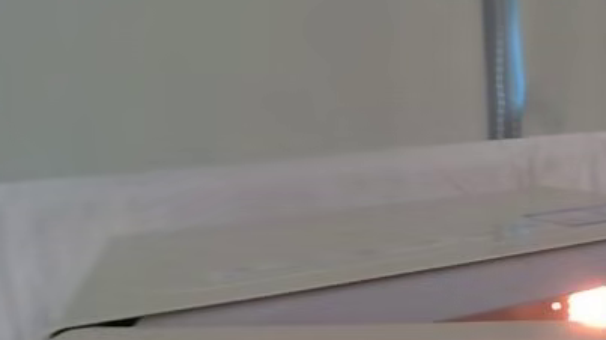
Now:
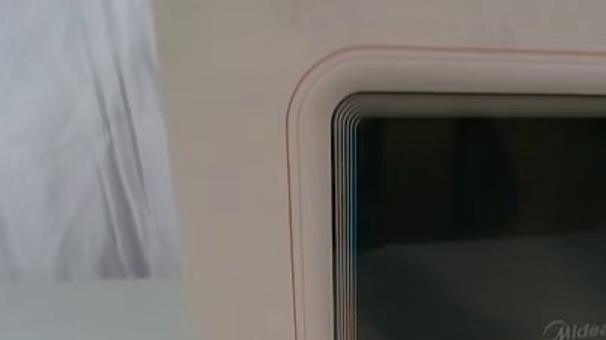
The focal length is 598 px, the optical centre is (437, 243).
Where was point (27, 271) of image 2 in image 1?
out of view
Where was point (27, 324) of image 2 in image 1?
out of view
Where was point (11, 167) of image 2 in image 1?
out of view
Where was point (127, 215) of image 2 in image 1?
out of view
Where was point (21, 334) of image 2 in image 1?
out of view
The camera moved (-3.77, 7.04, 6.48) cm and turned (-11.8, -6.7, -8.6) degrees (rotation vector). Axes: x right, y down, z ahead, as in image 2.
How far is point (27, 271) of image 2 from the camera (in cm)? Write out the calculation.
Same point in image 1: out of view, so can't triangulate
Estimated depth ~ 55.2 cm
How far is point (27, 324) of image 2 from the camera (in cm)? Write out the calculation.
Same point in image 1: out of view, so can't triangulate
Estimated depth ~ 43.3 cm
